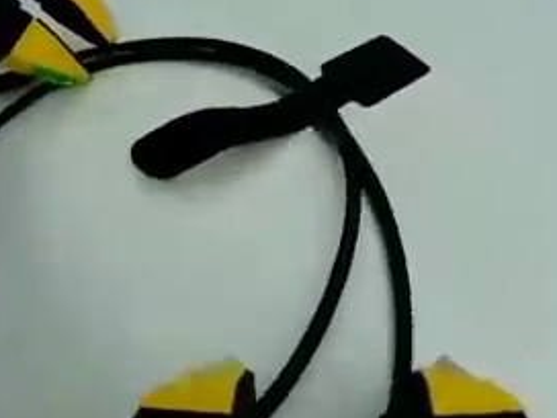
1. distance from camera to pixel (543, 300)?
13.5 centimetres
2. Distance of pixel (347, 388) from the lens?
12.9 centimetres
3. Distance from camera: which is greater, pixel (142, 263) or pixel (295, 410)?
pixel (142, 263)
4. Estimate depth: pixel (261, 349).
13.8 centimetres
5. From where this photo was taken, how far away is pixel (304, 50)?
20.9 centimetres
